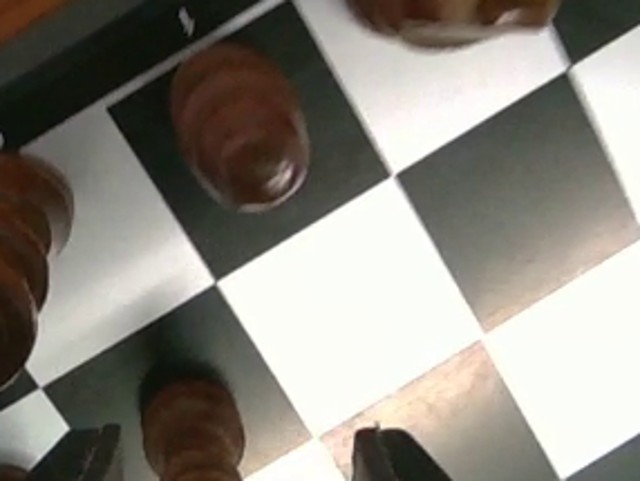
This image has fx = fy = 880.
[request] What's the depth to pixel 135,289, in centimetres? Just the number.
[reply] 13.2
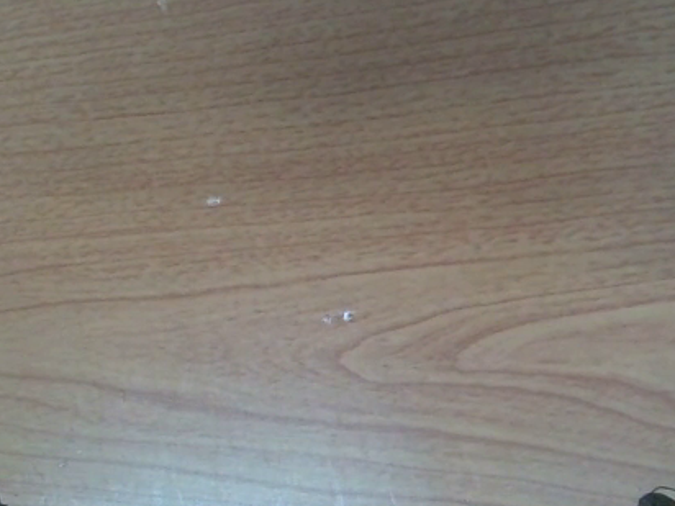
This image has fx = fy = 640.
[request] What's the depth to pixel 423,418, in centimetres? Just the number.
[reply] 14.7
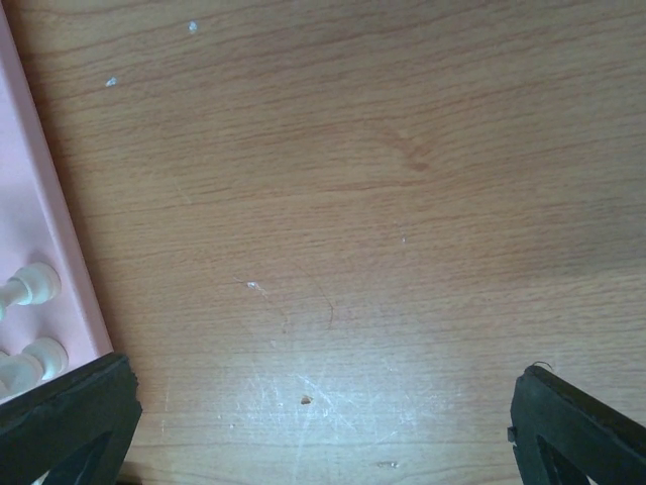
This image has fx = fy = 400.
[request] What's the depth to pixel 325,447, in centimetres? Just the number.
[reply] 15.1
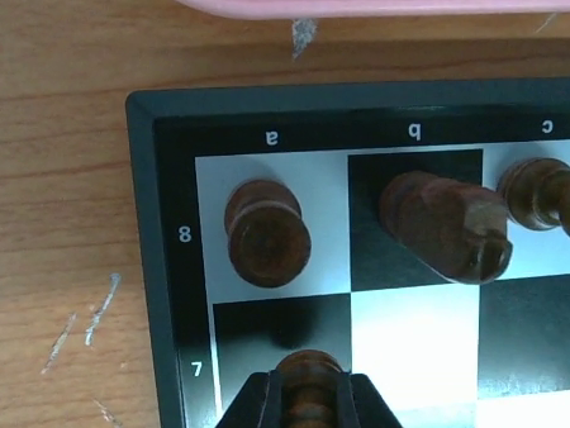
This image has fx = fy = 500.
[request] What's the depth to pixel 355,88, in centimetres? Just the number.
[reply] 10.6
